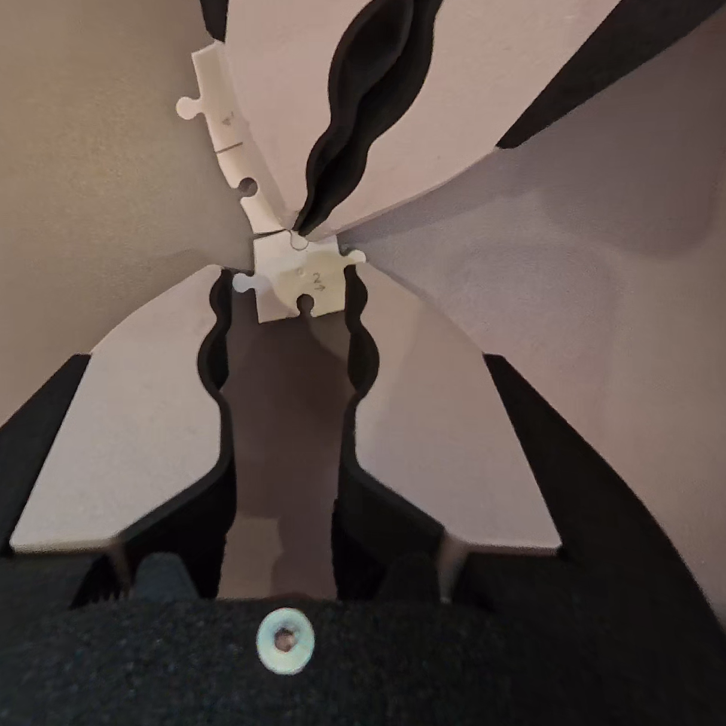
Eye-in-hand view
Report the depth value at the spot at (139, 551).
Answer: Roughly 6.3 cm.
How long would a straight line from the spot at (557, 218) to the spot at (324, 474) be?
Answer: Somewhere around 10.7 cm.
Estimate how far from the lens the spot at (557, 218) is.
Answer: Maybe 15.0 cm.
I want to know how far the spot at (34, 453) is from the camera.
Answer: 6.9 cm, roughly.
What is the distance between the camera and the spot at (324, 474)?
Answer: That's 16.2 cm.
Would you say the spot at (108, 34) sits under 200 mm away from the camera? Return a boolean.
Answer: true
